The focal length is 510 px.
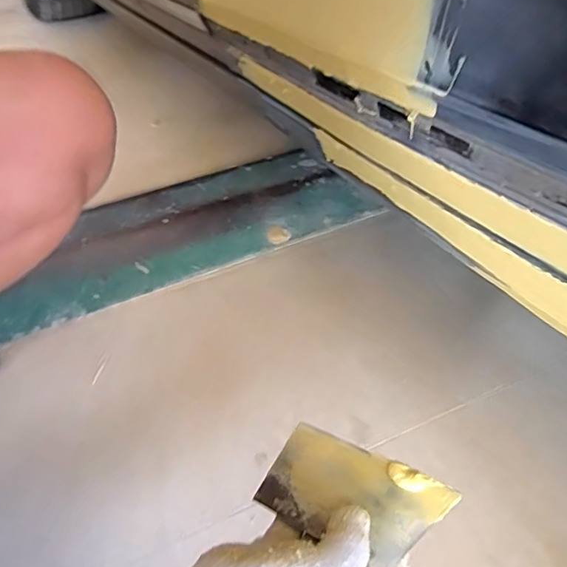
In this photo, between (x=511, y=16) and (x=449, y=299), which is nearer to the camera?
(x=511, y=16)

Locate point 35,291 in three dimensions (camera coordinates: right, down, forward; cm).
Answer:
(-35.0, 1.3, 71.9)

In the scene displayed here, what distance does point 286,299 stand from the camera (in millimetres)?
738

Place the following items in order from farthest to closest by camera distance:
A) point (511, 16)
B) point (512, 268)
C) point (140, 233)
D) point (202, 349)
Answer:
point (140, 233), point (202, 349), point (512, 268), point (511, 16)

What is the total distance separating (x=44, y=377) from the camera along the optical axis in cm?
68.0

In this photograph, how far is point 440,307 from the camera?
2.384 ft

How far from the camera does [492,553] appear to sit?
1.539ft

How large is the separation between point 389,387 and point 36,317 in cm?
48.8

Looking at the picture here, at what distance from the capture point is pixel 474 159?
1.110 feet

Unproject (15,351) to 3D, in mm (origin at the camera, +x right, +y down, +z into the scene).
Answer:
(-369, 95, 698)

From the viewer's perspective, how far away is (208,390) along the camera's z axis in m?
0.643

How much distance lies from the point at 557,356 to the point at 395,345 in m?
0.193

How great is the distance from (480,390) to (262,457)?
0.873 ft

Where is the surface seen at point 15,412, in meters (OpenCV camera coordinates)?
(-0.343, 0.167, 0.645)

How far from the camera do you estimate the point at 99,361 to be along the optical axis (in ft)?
2.281

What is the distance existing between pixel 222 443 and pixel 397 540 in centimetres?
28.3

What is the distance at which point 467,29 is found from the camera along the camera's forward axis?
11.85 inches

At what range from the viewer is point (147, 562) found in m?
0.467

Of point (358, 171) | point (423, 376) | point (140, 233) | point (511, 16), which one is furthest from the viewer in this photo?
point (140, 233)

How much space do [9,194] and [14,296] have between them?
0.339m

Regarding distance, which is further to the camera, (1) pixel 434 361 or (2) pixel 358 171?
(1) pixel 434 361

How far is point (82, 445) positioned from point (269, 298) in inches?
12.28

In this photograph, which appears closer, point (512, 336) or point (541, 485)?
point (541, 485)
